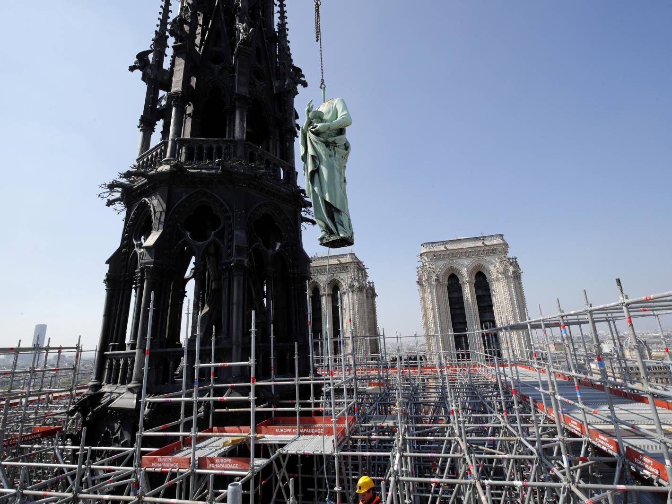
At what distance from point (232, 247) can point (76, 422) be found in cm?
700

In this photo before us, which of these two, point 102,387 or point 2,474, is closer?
point 2,474

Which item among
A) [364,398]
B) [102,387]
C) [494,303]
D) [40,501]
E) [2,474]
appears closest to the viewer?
[40,501]

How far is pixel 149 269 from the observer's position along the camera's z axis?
424 inches

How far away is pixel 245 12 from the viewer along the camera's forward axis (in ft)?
46.2

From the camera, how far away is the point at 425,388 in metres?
15.9

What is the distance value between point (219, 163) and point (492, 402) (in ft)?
48.5

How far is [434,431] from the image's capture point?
12.9 meters

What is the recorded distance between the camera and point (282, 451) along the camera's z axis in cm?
684

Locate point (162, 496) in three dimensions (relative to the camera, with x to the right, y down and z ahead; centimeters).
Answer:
(-380, 535, 763)

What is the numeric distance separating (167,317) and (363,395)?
8.11m

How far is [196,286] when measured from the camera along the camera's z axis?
15138mm

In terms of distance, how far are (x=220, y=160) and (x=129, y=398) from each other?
7519 millimetres

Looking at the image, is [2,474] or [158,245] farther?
[158,245]

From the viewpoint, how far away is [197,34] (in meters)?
14.9

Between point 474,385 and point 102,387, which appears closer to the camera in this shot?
point 102,387

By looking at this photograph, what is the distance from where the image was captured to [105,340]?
1178cm

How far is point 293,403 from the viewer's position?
11011 millimetres

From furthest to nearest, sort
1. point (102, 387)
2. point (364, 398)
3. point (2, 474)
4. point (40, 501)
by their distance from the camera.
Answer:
point (364, 398) → point (102, 387) → point (2, 474) → point (40, 501)

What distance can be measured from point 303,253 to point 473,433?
863 centimetres

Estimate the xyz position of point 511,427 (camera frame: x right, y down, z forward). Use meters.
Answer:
(4.44, 4.44, 8.93)

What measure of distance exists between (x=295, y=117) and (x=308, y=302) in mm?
9376

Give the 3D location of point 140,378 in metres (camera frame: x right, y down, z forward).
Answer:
(-5.51, 3.55, 9.83)
